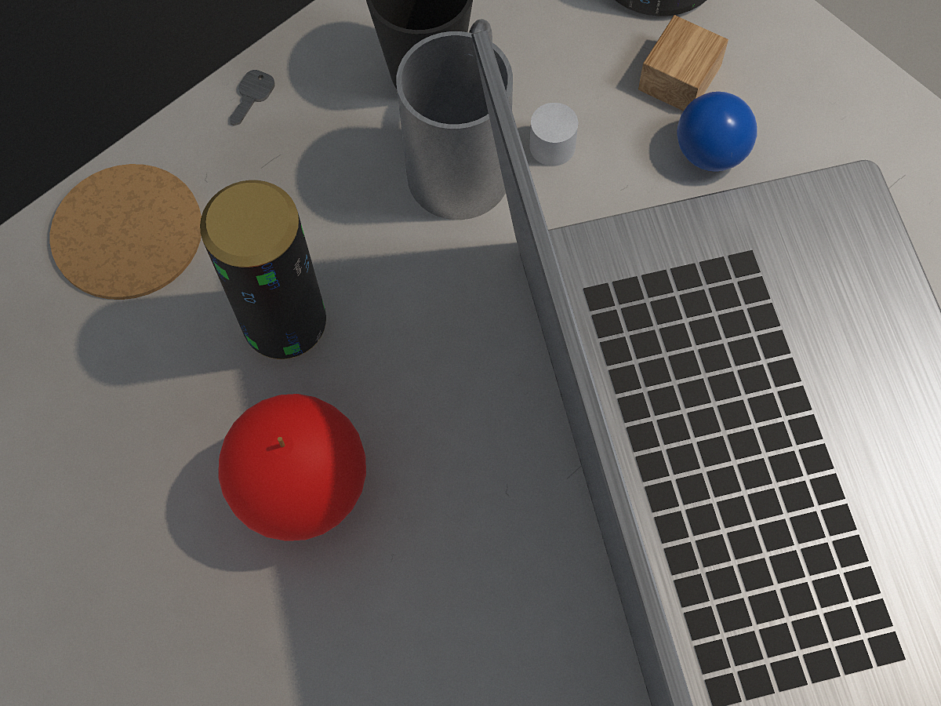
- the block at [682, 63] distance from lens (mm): 836
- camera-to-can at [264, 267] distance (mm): 675
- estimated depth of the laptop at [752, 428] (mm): 754
